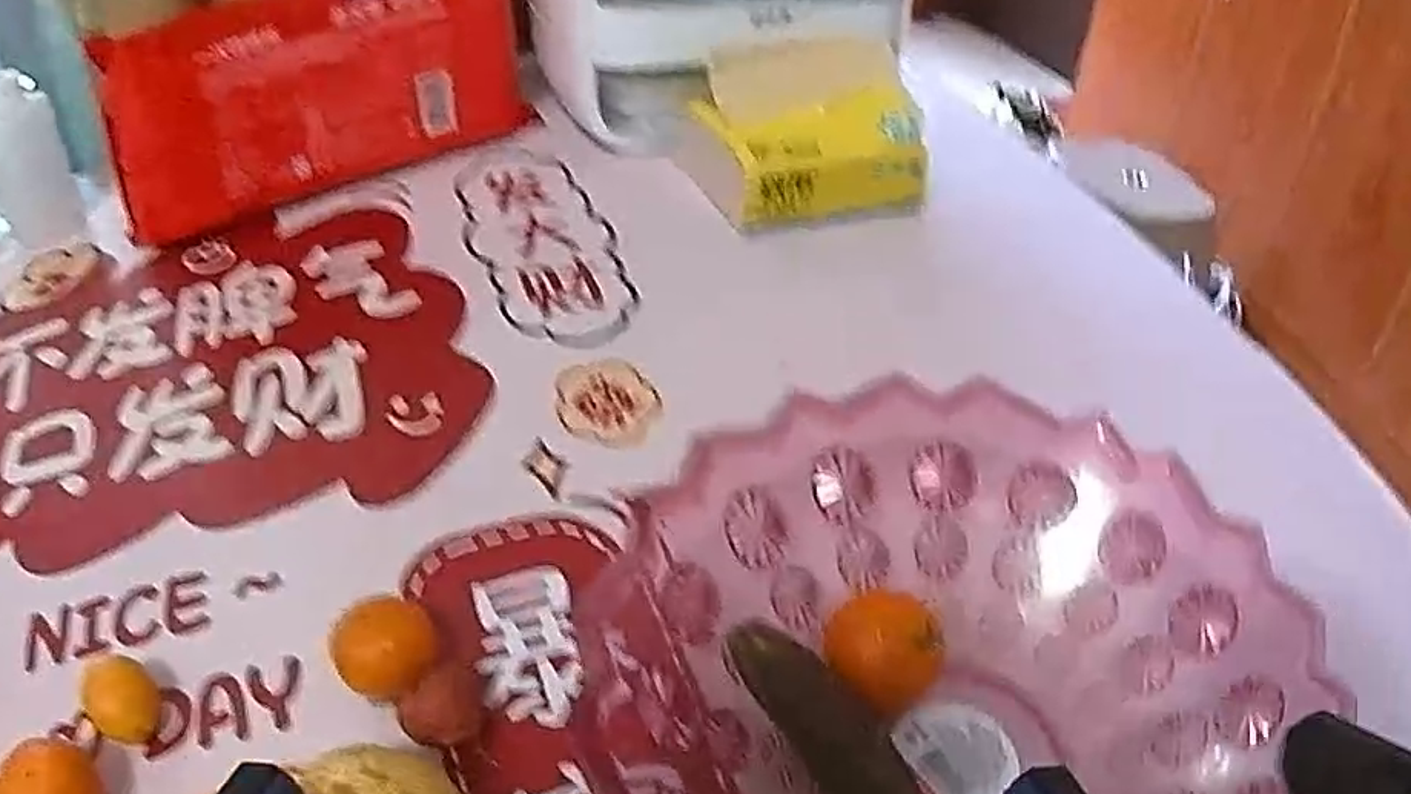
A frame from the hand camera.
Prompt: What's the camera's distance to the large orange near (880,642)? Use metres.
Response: It's roughly 0.315 metres from the lens.

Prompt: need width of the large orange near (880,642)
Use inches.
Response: 1.7 inches, roughly.

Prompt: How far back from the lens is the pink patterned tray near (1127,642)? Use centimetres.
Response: 33.4 centimetres from the camera.

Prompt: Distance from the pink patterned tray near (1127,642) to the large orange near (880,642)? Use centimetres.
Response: They're about 11.1 centimetres apart.

